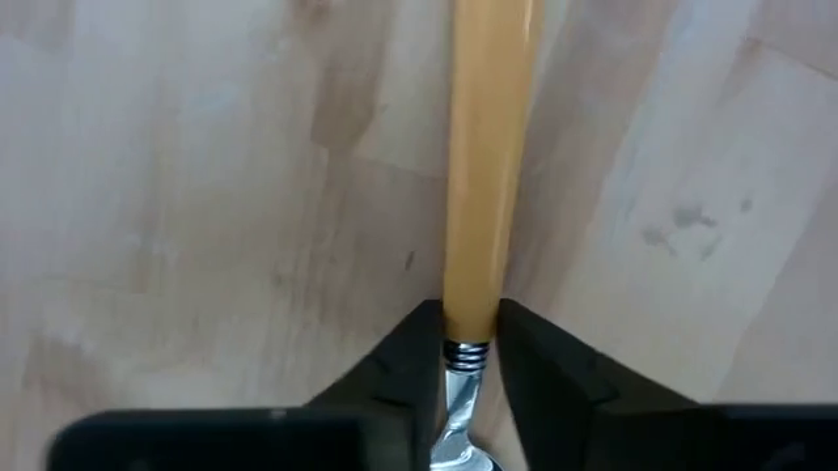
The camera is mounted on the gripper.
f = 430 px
In the wrist camera, up or down from the end effector centerline, how far is the yellow-handled utensil at 489,156?
Answer: Nudge it 4.3cm up.
